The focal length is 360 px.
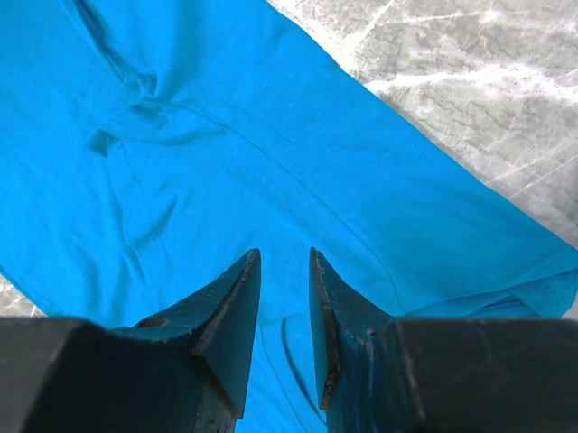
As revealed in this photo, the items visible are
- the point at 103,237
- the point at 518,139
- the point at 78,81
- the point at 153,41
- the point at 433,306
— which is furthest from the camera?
the point at 103,237

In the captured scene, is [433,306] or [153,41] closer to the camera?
[433,306]

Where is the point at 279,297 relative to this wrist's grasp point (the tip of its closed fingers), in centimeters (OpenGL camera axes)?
(-0.6, -3.8, -9.4)

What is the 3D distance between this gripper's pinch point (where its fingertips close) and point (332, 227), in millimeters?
77

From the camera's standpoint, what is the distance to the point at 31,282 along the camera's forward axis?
12.52 inches

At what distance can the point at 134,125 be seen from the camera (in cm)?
24.9

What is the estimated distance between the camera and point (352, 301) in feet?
0.299

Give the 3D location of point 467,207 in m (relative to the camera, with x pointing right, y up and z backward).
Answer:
(0.093, 0.004, -0.193)

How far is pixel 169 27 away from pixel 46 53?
0.362ft

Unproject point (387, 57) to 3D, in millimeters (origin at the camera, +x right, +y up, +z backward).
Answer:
(50, 86, -193)

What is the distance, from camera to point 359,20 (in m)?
0.193

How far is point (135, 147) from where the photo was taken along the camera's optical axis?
253mm

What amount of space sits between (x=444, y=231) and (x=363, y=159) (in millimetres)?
61

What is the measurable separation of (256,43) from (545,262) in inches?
7.81

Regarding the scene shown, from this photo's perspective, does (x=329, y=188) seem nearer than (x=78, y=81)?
Yes

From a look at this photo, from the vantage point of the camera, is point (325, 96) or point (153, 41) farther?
point (153, 41)

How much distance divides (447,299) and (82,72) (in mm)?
288

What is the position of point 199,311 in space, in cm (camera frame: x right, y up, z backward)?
(-2.3, -2.3, -8.5)

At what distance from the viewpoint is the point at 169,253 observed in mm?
264

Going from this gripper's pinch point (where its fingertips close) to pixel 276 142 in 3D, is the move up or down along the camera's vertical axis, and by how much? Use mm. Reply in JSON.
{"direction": "up", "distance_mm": 63}

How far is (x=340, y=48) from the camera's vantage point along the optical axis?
7.85 inches

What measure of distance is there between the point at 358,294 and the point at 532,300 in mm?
143

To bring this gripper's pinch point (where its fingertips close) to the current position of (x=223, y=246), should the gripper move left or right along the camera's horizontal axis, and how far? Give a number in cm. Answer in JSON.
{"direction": "left", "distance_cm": 4.6}

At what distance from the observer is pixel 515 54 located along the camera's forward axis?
0.175 meters

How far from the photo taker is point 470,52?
0.181m

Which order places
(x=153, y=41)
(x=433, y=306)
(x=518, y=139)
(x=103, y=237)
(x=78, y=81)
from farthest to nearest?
(x=103, y=237), (x=78, y=81), (x=153, y=41), (x=433, y=306), (x=518, y=139)

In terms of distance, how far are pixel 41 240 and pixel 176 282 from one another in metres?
0.137
